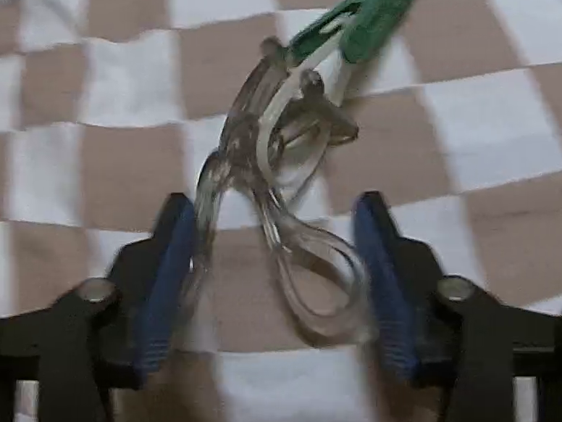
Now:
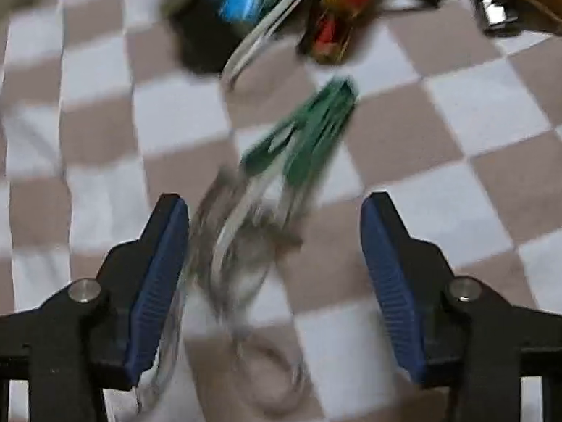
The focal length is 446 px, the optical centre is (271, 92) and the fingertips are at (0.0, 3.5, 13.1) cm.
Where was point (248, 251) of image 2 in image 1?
[298, 136]
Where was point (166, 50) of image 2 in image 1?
out of view
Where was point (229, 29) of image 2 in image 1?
out of view
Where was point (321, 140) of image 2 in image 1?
[375, 24]
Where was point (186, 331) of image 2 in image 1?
[224, 230]
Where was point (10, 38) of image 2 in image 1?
out of view
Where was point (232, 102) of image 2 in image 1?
out of view
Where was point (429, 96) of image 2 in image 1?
[489, 1]
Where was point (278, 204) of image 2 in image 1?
[333, 79]
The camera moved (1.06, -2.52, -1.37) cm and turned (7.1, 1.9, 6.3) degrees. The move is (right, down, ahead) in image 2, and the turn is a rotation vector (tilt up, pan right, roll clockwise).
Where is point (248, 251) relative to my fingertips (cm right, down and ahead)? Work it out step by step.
In image 1: (298, 136)
Lens distortion: too large to triangulate
Depth by eye ~ 15.2 cm
Right of the camera ~ -0.8 cm
Down from the camera ~ 5.7 cm
From the fingertips = (right, down, depth) - fingertips = (-0.8, 5.7, 15.2) - (0.0, 3.5, 13.1) = (-0.8, 2.2, 2.1) cm
Is that point where the fingertips would close? no
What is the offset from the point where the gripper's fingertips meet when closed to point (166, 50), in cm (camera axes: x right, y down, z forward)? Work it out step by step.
In image 1: out of view, so can't triangulate
Depth by eye ~ 21.0 cm
Right of the camera = (x - centre x) * depth / focal length = (166 - 271) * 21.0 / 446 = -4.9 cm
Down from the camera = (y - centre y) * depth / focal length = (50 - 92) * 21.0 / 446 = -2.0 cm
From the fingertips = (right, down, depth) - fingertips = (-4.9, -2.0, 21.0) - (0.0, 3.5, 13.1) = (-4.9, -5.5, 7.9) cm
Is that point where the fingertips would close? no
